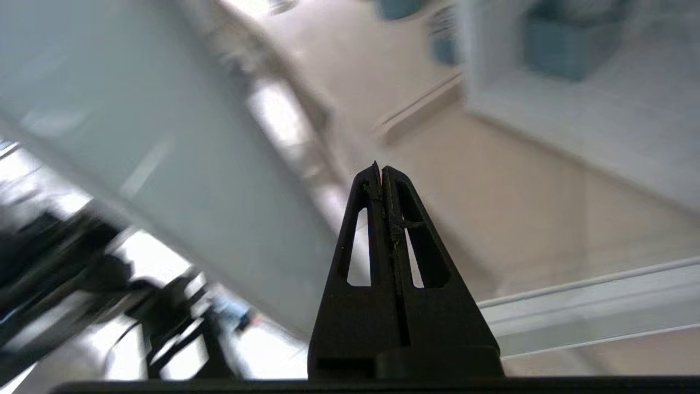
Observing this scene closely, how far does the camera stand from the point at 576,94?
1.378ft

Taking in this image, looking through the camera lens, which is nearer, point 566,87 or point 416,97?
point 566,87

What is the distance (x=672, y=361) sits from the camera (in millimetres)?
290

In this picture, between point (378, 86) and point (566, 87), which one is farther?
point (378, 86)

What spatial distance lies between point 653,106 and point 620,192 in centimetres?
9.3

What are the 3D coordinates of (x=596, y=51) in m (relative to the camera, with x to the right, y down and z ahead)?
(0.283, -0.166, 0.409)

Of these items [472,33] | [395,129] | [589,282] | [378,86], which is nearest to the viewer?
[589,282]

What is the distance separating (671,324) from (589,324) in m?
0.060

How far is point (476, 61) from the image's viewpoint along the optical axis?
451mm

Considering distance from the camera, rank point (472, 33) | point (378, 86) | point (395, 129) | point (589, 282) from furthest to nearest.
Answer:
point (378, 86), point (395, 129), point (472, 33), point (589, 282)

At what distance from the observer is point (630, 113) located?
0.379 meters

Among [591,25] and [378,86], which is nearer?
[591,25]

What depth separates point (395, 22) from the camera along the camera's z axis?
80.2cm

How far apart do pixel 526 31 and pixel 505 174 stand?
17.4 cm

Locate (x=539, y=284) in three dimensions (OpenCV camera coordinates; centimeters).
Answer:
(19.2, 9.1, 36.3)

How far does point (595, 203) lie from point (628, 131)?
81mm

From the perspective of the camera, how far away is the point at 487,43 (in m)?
0.443

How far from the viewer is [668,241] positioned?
341 millimetres

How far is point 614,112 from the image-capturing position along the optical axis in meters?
0.387

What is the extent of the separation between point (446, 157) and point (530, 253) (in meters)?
0.178

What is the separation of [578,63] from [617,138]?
99mm

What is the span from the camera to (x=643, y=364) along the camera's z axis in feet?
0.973

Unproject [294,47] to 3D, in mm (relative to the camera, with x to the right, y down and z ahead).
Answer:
(-146, -382, 916)
